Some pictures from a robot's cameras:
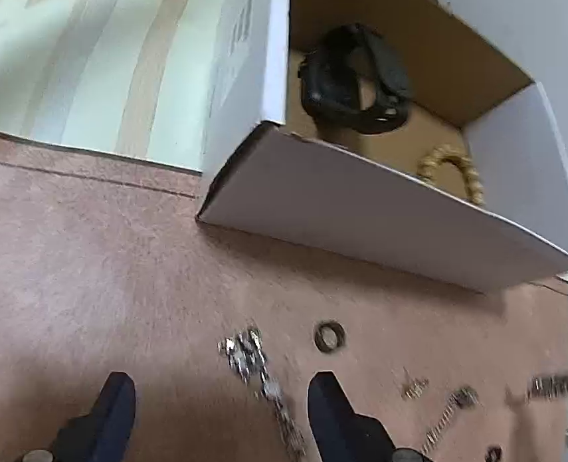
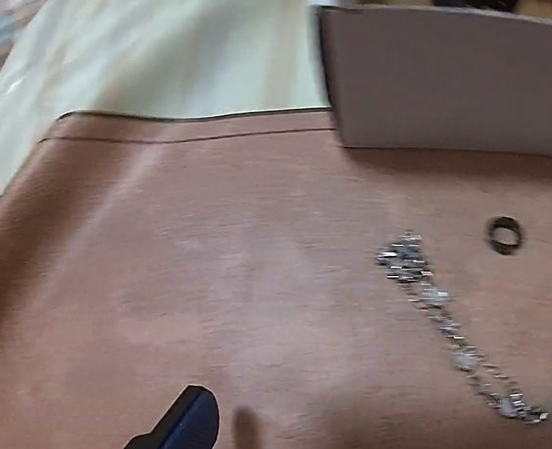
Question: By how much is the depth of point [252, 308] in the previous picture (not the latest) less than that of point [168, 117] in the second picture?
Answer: 36 mm

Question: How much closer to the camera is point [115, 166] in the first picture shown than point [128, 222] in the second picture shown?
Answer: 28 mm

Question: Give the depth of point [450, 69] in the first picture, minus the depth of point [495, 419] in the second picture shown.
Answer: 102 mm

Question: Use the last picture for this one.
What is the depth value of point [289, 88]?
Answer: about 184 mm

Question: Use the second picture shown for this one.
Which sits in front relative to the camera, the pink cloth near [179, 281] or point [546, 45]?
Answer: point [546, 45]

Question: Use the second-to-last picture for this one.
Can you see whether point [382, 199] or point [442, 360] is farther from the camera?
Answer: point [442, 360]

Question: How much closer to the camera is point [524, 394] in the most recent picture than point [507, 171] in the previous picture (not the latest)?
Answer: 112 mm

